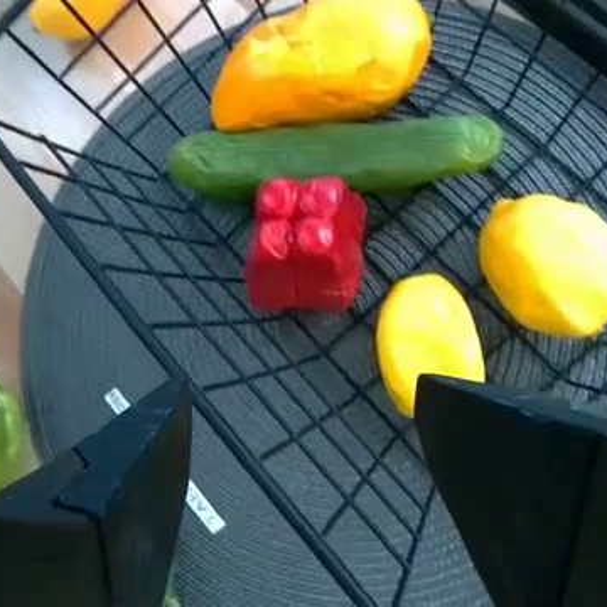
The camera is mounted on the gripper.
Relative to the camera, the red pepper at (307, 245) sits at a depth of 23.3 centimeters.
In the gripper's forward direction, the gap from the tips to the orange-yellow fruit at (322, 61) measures 19.4 centimeters.
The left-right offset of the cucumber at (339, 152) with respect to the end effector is 2.9 centimeters to the right.
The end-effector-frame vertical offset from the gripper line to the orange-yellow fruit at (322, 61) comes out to 7.3 centimeters up.
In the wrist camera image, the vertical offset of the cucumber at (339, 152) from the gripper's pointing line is 3.2 centimeters up.
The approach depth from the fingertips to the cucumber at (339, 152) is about 18.0 centimeters.
